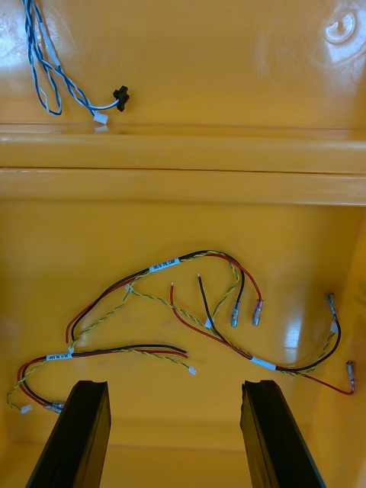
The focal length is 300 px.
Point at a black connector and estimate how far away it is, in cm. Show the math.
Pixel: (122, 97)
Endpoints: (119, 89), (124, 107)
Size in the image = sqrt((124 - 119)^2 + (107 - 89)^2) = 19 px
True size ≈ 1.1 cm
Depth = focal length * true size / size in the image = 300 * 1.1 / 19 = 17.4 cm
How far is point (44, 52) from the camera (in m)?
0.178
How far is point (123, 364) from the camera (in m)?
0.265
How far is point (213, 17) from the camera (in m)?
0.170
